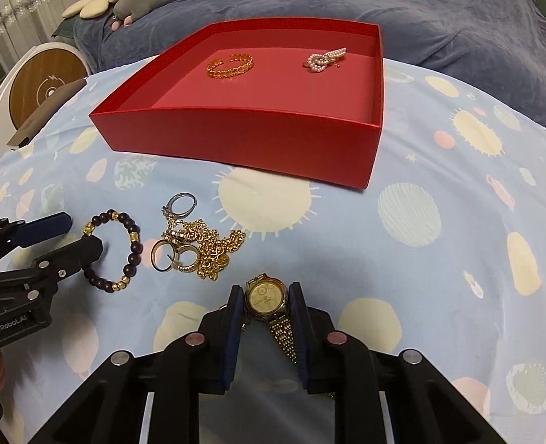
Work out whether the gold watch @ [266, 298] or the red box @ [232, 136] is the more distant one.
the red box
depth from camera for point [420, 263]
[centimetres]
around 12.7 cm
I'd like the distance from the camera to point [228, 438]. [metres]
around 0.088 m
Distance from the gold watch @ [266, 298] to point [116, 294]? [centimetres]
around 9.9 cm
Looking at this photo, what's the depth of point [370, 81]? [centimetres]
around 22.3 cm
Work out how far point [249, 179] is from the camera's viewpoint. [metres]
around 0.168 m
